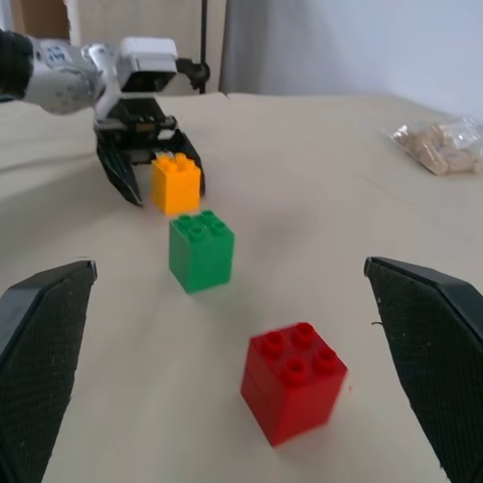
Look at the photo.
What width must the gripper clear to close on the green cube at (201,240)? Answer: 4.2 cm
